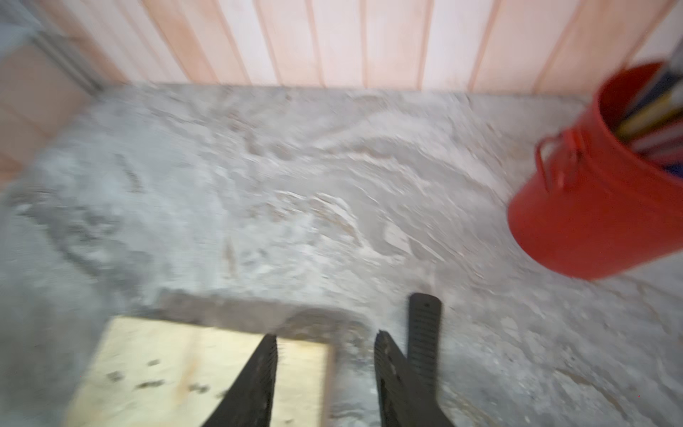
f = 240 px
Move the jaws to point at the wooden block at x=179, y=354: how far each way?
Left 12.4 cm and down 10.1 cm
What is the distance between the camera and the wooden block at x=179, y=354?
19.8 cm
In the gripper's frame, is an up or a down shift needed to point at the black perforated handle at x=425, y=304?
Down
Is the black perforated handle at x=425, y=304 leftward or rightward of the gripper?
Right
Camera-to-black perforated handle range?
20.0 cm
